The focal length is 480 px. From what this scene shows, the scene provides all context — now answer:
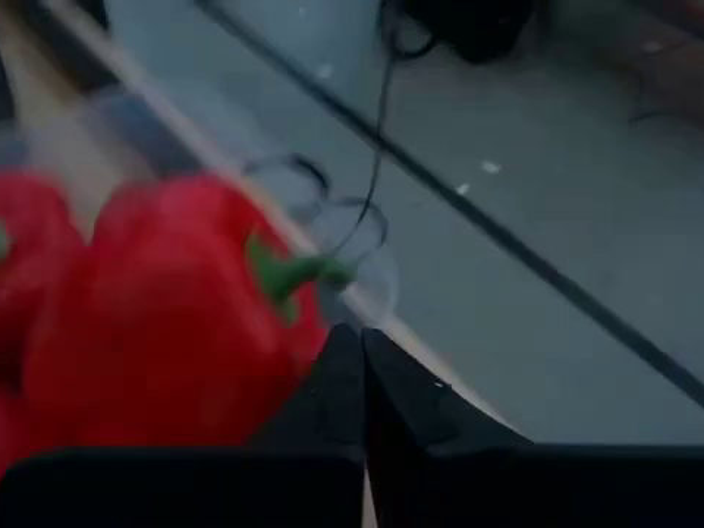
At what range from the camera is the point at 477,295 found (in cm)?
136.7

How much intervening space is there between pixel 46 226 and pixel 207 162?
12.5cm

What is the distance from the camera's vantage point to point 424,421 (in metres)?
0.07

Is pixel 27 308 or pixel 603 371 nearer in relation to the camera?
pixel 27 308

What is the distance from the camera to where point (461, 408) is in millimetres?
70

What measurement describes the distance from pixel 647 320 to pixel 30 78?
153.7 centimetres

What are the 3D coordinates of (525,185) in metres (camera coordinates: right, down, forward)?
(0.577, -0.262, 1.642)

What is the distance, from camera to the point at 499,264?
144.7cm

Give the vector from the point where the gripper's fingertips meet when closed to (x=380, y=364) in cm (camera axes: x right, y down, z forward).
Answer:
(0.3, -0.1, -2.4)

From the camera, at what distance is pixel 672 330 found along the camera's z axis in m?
1.39

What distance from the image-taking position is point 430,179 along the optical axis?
1.60 meters

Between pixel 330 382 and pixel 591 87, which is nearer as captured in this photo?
pixel 330 382

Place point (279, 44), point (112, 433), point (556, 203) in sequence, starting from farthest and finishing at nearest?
point (279, 44) → point (556, 203) → point (112, 433)

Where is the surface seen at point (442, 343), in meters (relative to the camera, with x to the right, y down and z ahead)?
(0.230, 0.207, 1.256)

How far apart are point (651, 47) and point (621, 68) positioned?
336 mm

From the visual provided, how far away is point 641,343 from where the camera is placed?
4.479ft

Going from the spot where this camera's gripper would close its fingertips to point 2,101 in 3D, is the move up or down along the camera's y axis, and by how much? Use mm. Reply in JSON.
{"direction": "up", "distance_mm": 112}

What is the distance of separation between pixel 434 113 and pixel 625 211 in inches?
28.65

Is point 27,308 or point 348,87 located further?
point 348,87

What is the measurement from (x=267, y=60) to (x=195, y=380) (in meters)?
1.97

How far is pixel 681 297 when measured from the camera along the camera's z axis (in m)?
1.47

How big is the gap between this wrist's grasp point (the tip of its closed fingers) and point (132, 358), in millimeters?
56

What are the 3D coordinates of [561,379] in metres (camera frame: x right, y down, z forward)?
(0.533, 0.296, 1.261)

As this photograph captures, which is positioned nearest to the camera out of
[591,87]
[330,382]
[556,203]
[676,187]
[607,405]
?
[330,382]

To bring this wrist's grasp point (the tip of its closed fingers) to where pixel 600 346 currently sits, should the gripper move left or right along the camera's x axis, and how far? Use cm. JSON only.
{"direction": "right", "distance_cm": 66.9}

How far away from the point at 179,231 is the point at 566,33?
272.6 centimetres

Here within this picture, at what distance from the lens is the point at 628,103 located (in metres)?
2.08
